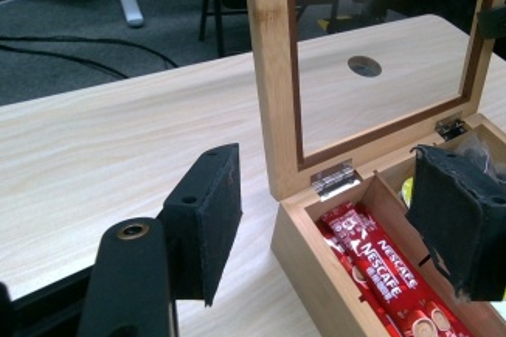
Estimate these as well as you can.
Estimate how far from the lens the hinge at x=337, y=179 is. I'd estimate 250 mm.
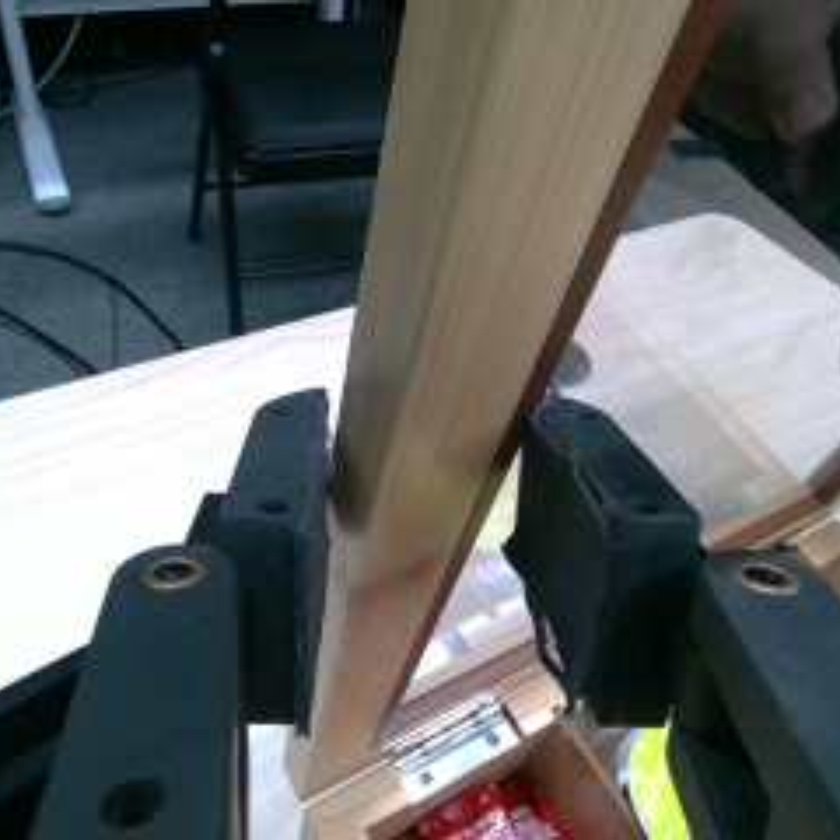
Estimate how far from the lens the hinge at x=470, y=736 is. I'd estimate 219 mm.
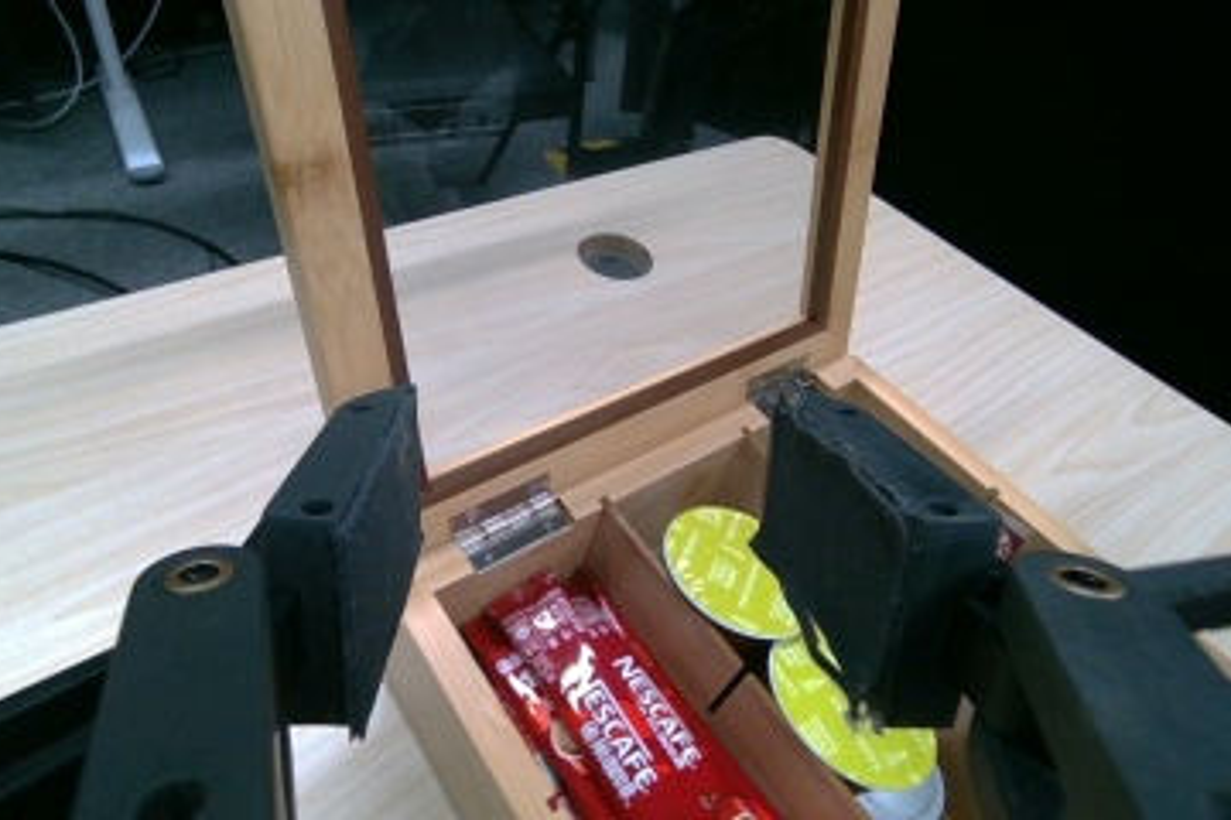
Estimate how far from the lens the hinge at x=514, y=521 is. I'd estimate 244 mm.
